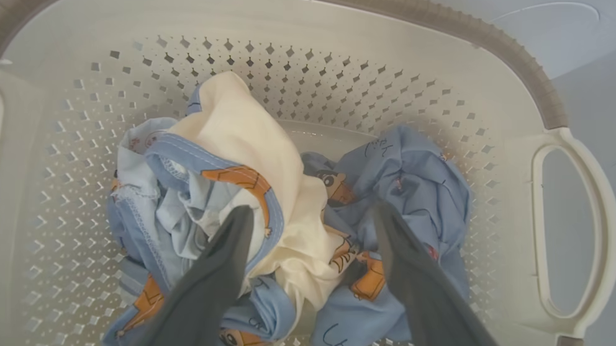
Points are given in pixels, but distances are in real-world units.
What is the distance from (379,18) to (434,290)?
14.9cm

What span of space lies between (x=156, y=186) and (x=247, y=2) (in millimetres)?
123

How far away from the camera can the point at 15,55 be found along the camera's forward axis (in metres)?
0.132

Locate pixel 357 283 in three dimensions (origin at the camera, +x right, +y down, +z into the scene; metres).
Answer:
(0.032, 0.071, 0.198)

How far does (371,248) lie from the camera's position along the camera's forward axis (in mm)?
200

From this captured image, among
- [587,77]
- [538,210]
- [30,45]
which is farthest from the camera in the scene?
[587,77]

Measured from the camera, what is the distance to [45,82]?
14.3cm

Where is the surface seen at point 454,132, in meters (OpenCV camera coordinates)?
(0.107, -0.029, 0.216)

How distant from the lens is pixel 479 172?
21.0cm

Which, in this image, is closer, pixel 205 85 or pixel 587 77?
pixel 205 85

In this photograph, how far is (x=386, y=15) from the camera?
16.5cm

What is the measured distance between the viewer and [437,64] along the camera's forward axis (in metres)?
0.186

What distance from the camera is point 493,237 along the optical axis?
0.200m

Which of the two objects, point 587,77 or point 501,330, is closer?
point 501,330

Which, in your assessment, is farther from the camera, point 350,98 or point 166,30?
point 350,98

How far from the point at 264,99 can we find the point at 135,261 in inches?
5.66

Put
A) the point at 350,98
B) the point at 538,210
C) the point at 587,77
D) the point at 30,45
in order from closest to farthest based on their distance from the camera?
the point at 30,45
the point at 538,210
the point at 350,98
the point at 587,77

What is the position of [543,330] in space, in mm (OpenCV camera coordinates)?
(129, 87, 162)

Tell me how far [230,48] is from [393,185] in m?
0.140

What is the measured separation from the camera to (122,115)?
0.195 metres

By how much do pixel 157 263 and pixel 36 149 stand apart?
0.093 metres

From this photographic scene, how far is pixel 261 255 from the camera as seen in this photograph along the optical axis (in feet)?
0.565

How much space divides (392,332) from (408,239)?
146 millimetres
